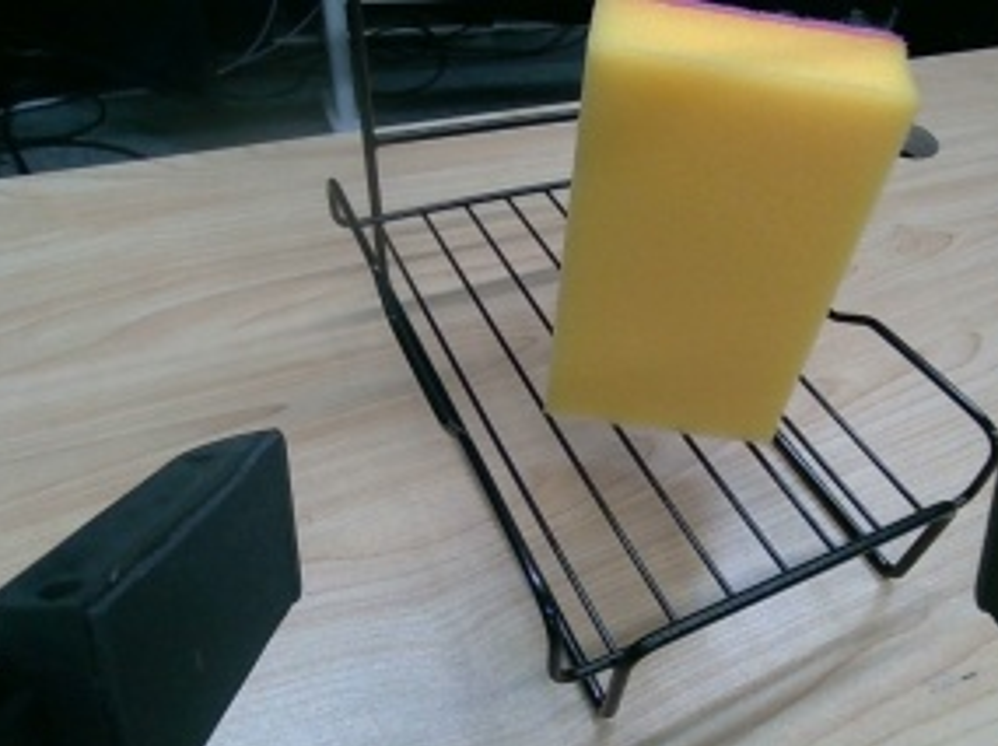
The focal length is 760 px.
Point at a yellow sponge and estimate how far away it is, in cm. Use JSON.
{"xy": [747, 106], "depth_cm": 15.7}
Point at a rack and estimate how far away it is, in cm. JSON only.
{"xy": [667, 527], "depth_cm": 25.3}
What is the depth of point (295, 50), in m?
1.70
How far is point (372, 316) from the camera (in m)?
0.30
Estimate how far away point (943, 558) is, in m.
0.25
